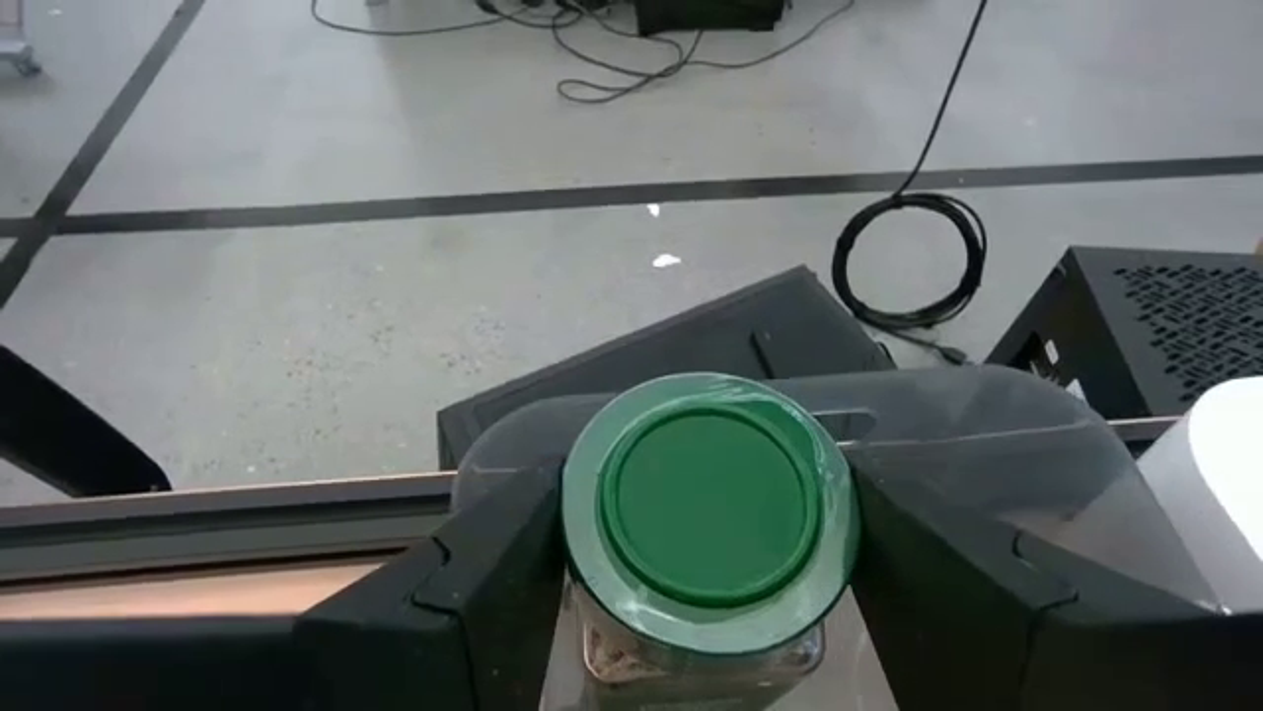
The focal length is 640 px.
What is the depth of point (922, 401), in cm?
14.7
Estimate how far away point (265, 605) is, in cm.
18.2
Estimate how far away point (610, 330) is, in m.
1.320
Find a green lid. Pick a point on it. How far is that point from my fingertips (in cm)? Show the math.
Where the fingertips would meet: at (696, 474), depth: about 11.0 cm
Green lid: at (707, 476), depth: about 9.1 cm
Ahead = object depth - fingertip depth = 9.1 - 11.0 = -1.9 cm
Right of the fingertips: about 0.0 cm
Down from the fingertips: about -0.3 cm
Total distance = sqrt(ahead^2 + right^2 + down^2) = sqrt((-1.9)^2 + 0.0^2 + (-0.3)^2) = 1.9 cm
